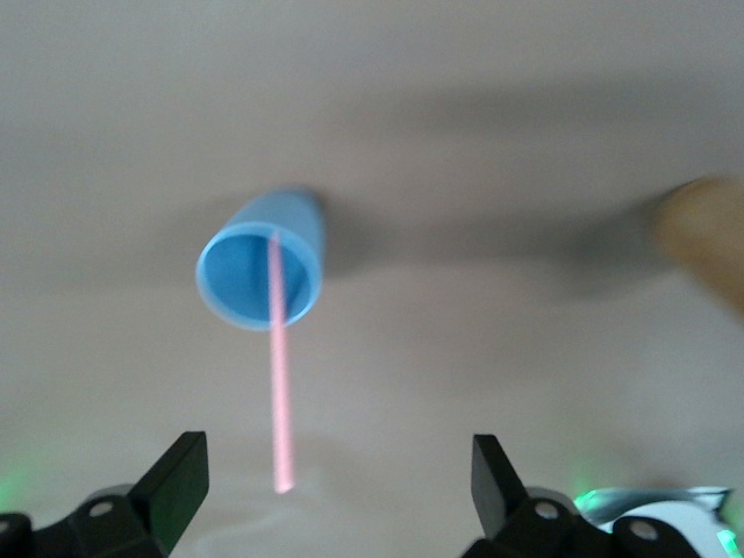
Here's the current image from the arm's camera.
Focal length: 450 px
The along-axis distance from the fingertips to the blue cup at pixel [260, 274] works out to 189 mm.
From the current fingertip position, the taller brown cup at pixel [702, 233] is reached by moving 258 mm to the right, 75 mm up and 178 mm forward.
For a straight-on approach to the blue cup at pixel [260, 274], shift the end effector 75 mm to the left and 43 mm up.
